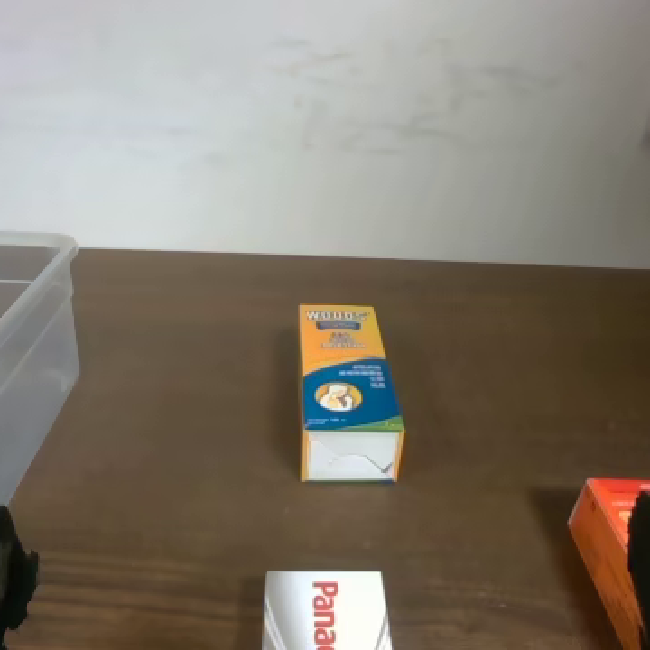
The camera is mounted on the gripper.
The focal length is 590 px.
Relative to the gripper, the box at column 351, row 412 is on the right.
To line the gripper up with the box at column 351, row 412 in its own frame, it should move 2.8 centimeters right and 11.4 centimeters down.
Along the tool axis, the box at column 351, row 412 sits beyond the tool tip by 21.1 centimeters.
